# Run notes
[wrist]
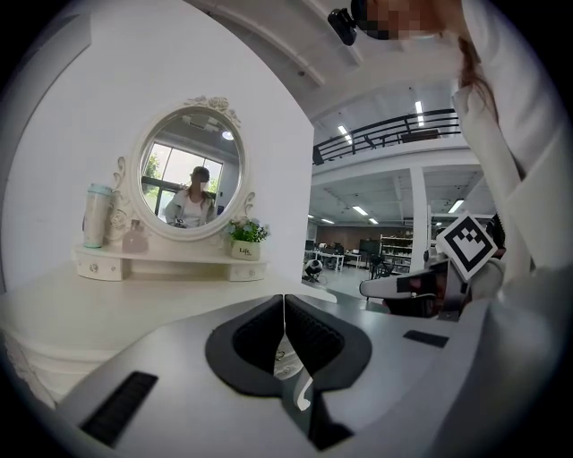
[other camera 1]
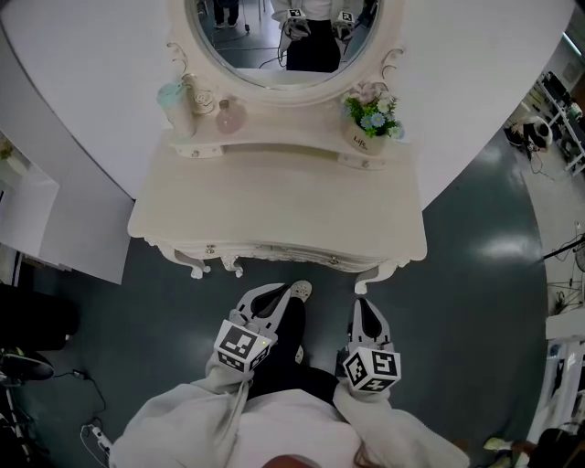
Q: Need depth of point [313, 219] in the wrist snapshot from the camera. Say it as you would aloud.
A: four hundred ninety-eight centimetres
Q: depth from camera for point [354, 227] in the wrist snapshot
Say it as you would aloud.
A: four hundred ninety-eight centimetres
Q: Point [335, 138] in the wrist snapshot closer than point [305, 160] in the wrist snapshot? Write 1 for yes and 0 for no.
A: 0
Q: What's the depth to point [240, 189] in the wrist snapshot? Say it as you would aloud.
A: sixty-two centimetres
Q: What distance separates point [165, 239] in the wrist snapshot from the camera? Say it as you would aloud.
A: forty-two centimetres
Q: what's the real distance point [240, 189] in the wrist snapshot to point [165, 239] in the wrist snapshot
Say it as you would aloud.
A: thirty-nine centimetres
